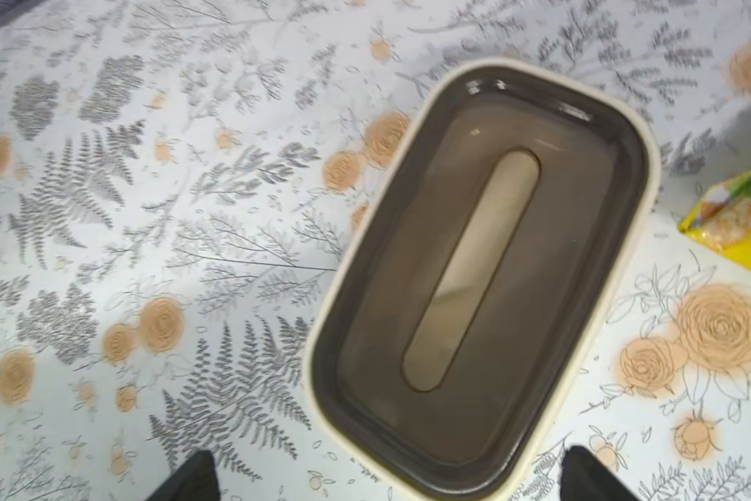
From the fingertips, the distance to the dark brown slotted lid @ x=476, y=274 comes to 0.122 meters.
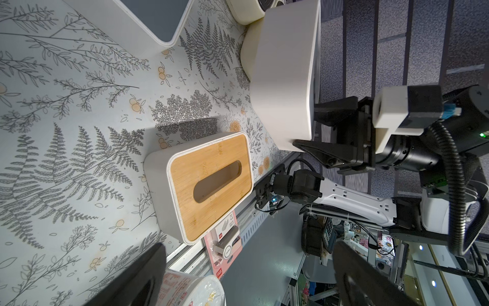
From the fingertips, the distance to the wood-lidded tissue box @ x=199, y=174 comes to 0.165 meters.
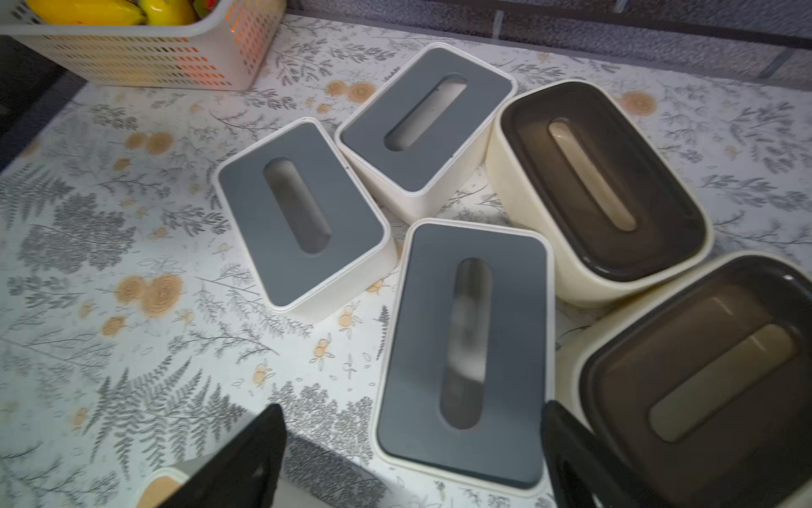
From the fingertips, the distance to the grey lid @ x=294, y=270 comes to 0.189 meters.
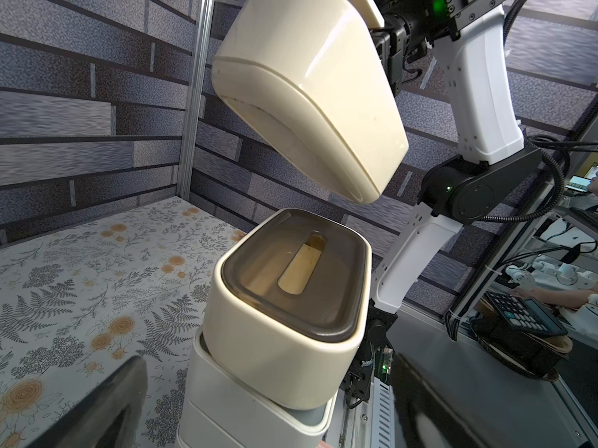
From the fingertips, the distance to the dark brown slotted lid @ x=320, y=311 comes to 0.088 meters.
